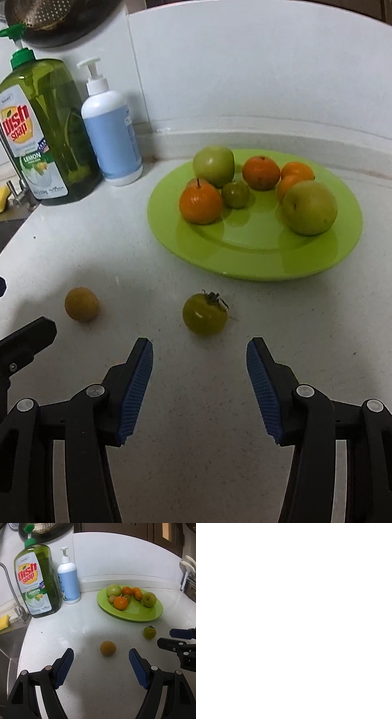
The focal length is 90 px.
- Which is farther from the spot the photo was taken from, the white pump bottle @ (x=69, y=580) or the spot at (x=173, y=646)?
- the white pump bottle @ (x=69, y=580)
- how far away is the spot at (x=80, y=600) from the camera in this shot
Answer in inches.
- 12 in
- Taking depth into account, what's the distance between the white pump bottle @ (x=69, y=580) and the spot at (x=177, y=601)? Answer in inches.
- 19 in
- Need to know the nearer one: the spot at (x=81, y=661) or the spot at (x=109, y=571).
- the spot at (x=81, y=661)
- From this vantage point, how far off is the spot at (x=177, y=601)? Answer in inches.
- 13 in
